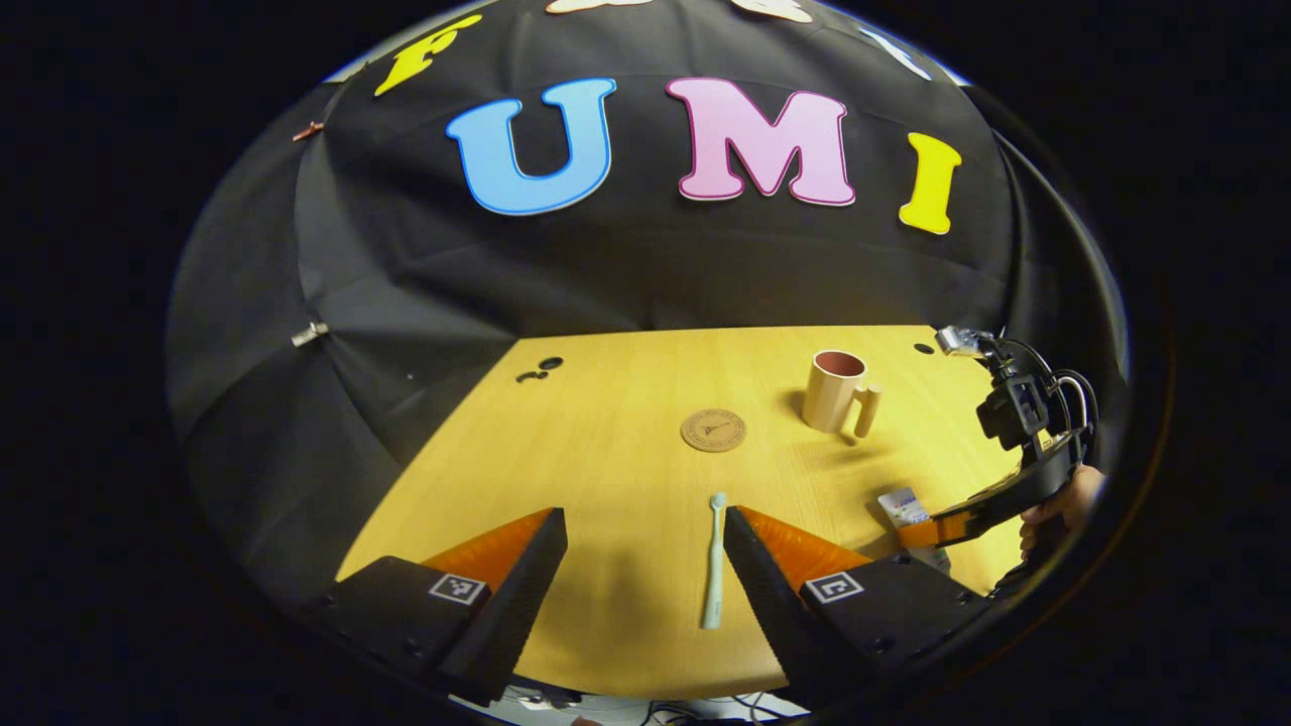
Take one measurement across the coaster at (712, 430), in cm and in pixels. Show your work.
Physical span ≈ 8.6 cm
Edges: (681, 430), (744, 430)
Span in the image = 744 - 681 = 63 px
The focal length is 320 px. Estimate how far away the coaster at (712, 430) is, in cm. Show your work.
Depth = focal length * physical span / span in the image = 320 * 8.6 / 63 = 43.7 cm
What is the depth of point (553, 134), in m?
0.41
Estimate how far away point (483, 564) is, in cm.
8.5
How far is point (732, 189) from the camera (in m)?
0.48
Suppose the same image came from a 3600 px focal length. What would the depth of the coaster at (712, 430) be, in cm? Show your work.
Depth = focal length * physical span / span in the image = 3600 * 8.6 / 63 = 491.4 cm
